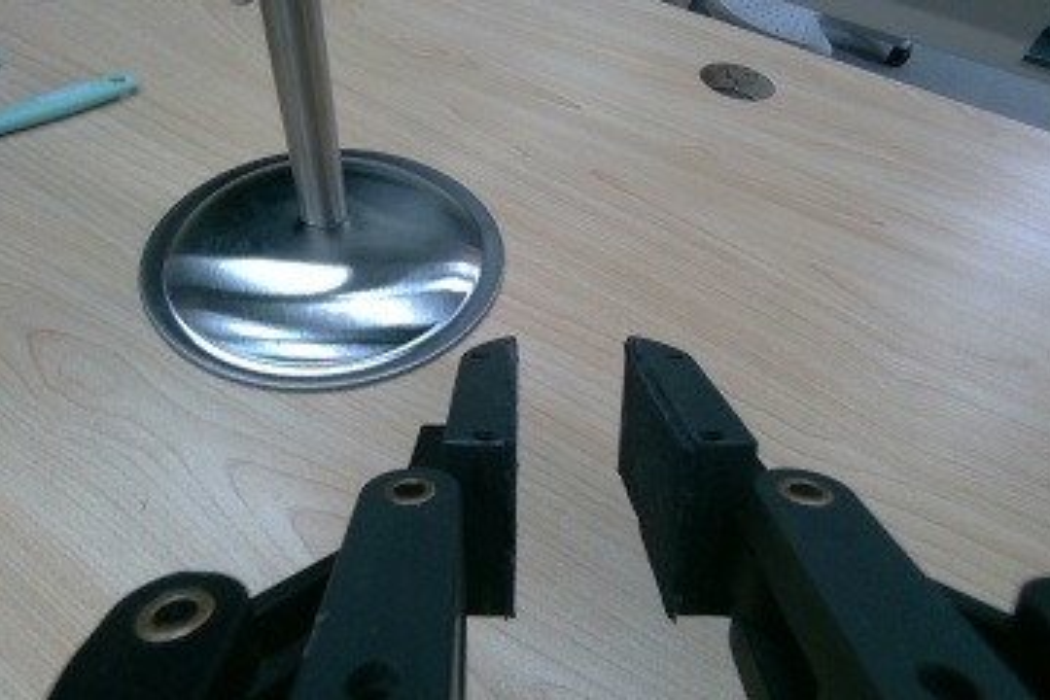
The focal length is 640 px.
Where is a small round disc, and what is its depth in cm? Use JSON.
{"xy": [301, 307], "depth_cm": 23.9}
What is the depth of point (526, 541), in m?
0.196
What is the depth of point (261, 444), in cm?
20.8
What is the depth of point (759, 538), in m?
0.069
